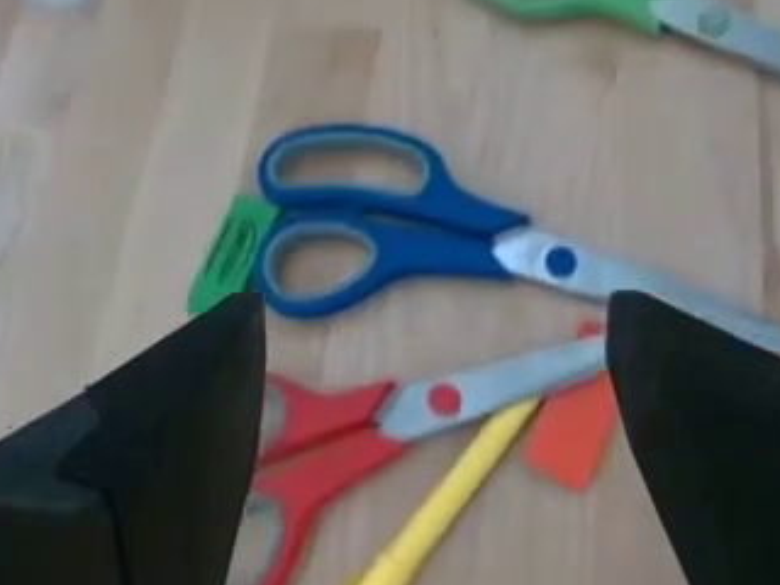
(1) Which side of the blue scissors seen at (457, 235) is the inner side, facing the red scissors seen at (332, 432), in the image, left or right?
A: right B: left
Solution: B
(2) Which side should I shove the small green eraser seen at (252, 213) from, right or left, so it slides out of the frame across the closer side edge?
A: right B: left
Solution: A
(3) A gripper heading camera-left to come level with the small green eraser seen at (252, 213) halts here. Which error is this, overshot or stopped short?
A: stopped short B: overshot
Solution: A
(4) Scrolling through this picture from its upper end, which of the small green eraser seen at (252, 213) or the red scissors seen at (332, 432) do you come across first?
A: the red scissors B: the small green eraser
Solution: B
